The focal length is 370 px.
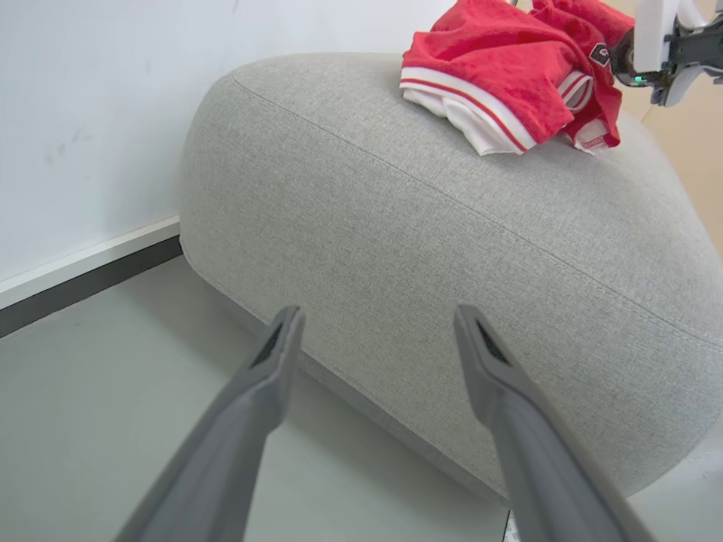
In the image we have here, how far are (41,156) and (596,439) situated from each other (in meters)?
0.564

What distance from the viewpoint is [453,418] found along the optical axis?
1.054ft

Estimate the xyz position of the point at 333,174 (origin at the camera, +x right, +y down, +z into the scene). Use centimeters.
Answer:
(-2.3, -7.9, 30.4)

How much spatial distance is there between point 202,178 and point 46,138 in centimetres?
16.1

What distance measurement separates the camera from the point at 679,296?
254 mm

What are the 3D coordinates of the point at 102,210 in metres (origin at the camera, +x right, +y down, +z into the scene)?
(-0.318, -0.075, 0.452)

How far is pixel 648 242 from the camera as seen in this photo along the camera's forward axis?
27.7 cm

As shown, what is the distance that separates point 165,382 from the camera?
1.422 ft

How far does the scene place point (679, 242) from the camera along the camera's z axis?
0.291 metres

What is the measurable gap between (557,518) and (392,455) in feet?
1.404

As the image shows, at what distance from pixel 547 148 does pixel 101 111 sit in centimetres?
45.5

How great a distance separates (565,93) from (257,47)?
413mm

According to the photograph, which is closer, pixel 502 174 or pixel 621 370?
pixel 621 370

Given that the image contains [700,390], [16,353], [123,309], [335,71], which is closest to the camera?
[700,390]

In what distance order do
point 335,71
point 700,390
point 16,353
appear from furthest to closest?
point 16,353 > point 335,71 > point 700,390

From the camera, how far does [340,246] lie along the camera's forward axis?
311mm

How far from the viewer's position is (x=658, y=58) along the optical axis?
270 mm

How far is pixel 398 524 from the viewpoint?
0.384 meters

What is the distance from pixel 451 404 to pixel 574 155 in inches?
10.17

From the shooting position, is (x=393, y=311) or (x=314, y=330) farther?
(x=314, y=330)

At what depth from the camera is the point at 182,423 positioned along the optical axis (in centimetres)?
40.2

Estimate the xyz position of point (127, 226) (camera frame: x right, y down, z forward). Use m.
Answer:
(-0.314, -0.060, 0.496)
